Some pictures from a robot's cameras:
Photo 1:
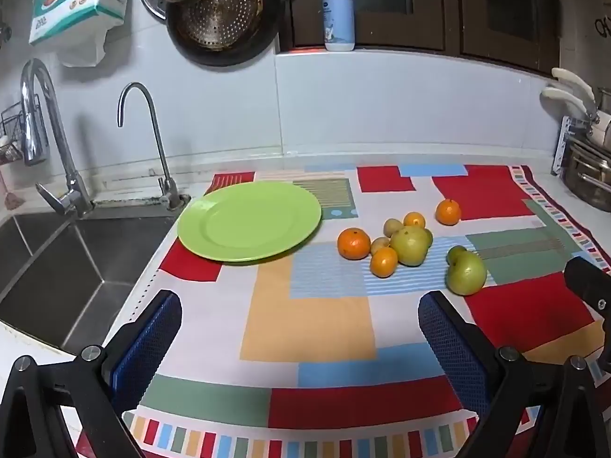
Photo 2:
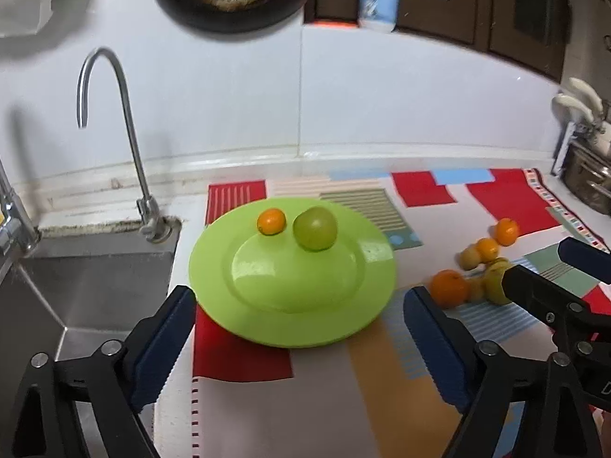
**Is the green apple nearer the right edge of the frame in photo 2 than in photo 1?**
no

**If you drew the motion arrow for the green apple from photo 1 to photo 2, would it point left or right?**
left

